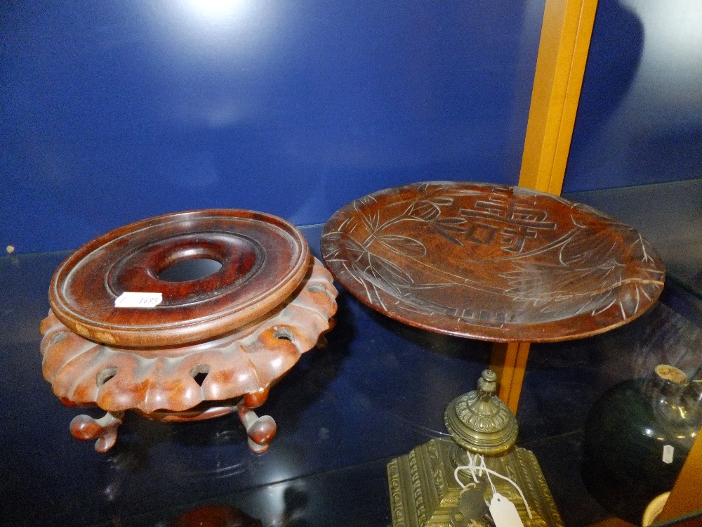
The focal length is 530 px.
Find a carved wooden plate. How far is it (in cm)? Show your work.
Pixel: (493, 263)
Edge pixels: (321, 240), (661, 282)
Size in the image = sqrt((661 - 321)^2 + (282 - 240)^2) = 343 px
Actual size: about 27.4 cm
Depth = focal length * actual size / size in the image = 530 * 27.4 / 343 = 42.3 cm
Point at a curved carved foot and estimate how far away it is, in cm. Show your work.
Pixel: (97, 429)
Edge pixels: (71, 429), (116, 428)
Size in the image = sqrt((116 - 71)^2 + (429 - 428)^2) = 45 px
Actual size: about 3.8 cm
Depth = focal length * actual size / size in the image = 530 * 3.8 / 45 = 44.8 cm
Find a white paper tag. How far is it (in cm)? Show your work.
Pixel: (138, 300)
Edge pixels: (114, 301), (163, 299)
Size in the image = sqrt((163 - 114)^2 + (301 - 299)^2) = 49 px
Actual size: about 3.4 cm
Depth = focal length * actual size / size in the image = 530 * 3.4 / 49 = 36.8 cm
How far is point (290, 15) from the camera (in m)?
0.501
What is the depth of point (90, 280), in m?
0.403
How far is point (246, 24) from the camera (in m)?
0.497
